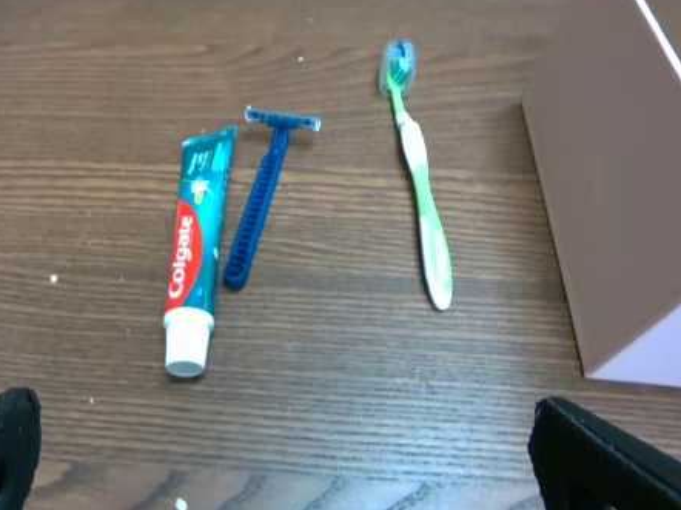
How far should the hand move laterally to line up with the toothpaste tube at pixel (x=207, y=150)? Approximately 4.5 cm to the left.
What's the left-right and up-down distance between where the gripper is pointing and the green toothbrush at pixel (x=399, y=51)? Go 6.8 cm to the right and 3.9 cm up.
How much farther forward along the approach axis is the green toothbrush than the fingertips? Estimated 26.1 cm.
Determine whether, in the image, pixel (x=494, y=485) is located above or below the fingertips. Pixel (x=494, y=485) appears below the fingertips in the image.
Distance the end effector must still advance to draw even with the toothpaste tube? Close to 19.1 cm.
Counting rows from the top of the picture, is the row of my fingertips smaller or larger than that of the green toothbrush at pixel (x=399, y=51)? The row number is larger for the fingertips.
